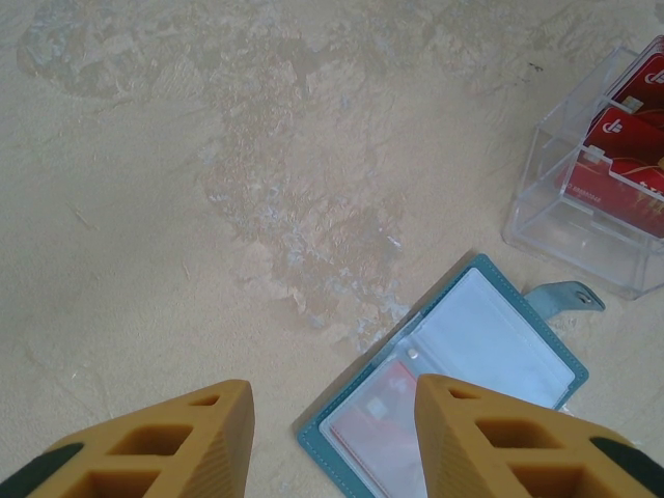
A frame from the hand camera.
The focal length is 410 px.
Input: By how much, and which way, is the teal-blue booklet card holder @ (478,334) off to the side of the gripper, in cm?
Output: right: 9.1
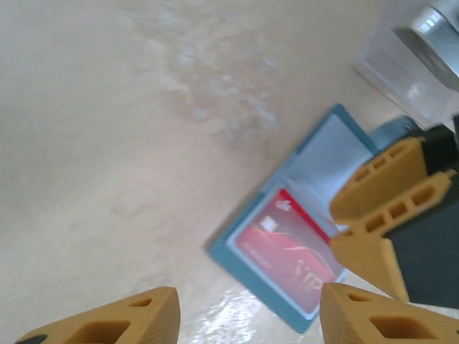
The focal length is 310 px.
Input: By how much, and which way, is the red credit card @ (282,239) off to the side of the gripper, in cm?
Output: right: 2.6
